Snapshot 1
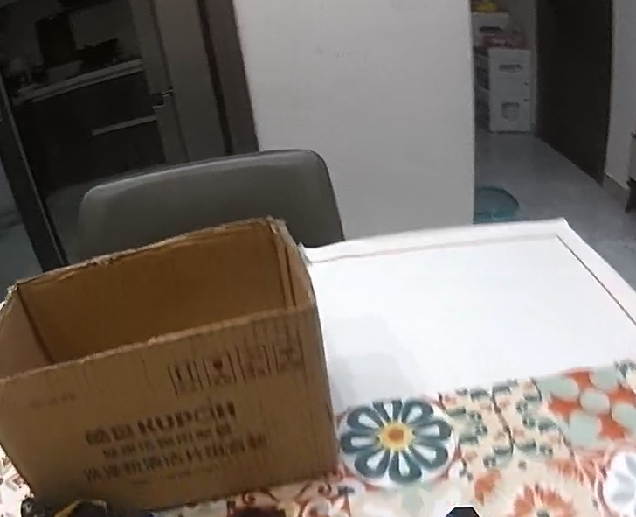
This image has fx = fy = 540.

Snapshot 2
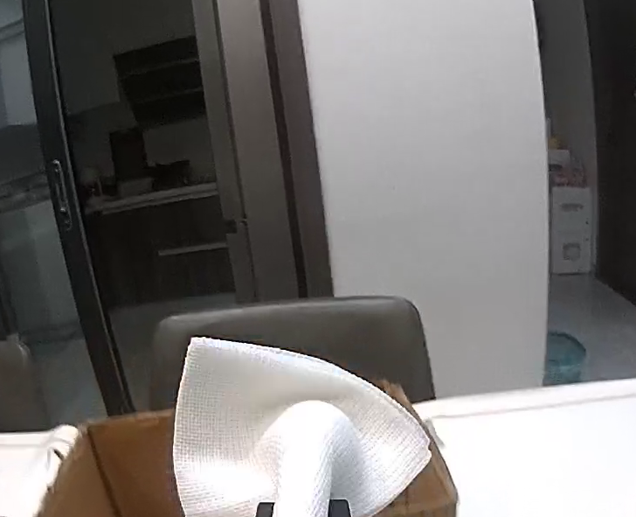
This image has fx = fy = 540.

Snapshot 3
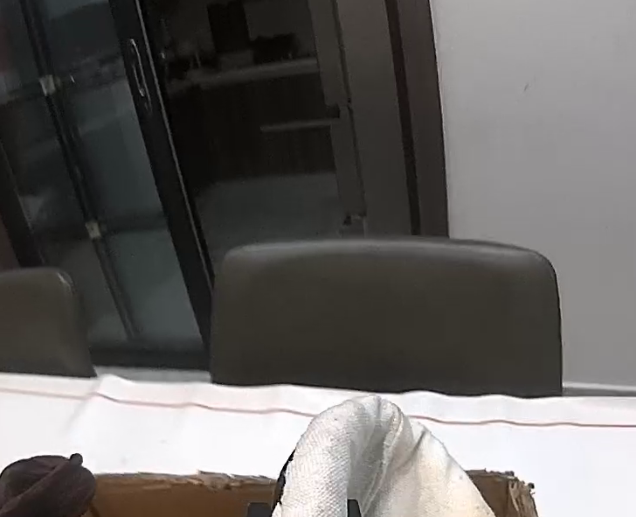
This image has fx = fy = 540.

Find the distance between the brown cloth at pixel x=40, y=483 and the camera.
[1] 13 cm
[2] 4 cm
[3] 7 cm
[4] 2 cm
[1]
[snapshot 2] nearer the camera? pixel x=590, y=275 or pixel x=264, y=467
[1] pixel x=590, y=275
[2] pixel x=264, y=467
[2]
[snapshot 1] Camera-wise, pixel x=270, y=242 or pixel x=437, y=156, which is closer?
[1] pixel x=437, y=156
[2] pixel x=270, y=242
[2]
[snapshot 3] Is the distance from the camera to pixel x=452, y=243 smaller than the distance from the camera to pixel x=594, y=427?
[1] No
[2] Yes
[1]
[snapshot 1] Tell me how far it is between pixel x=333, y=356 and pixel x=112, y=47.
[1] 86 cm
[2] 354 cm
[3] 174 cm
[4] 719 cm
[2]
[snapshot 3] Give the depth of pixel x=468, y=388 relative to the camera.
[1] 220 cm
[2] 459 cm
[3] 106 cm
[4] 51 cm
[4]
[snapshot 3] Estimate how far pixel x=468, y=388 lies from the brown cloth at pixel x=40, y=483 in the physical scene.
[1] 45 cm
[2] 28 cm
[1]
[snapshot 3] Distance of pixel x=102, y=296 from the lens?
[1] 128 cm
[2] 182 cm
[2]
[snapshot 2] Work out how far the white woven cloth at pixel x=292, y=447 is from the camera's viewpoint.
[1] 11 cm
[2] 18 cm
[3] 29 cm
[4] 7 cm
[1]
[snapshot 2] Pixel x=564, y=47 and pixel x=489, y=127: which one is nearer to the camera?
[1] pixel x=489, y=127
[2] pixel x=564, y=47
[1]
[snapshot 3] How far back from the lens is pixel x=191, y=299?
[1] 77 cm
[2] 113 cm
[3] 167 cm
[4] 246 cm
[3]
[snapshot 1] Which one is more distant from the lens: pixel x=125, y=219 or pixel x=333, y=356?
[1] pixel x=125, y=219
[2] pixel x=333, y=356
[1]
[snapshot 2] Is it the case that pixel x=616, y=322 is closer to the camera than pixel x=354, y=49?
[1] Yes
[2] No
[2]
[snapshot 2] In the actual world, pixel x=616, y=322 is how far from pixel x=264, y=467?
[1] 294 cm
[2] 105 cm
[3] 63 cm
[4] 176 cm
[1]
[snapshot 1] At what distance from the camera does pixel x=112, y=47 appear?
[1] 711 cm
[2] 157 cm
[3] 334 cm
[3]
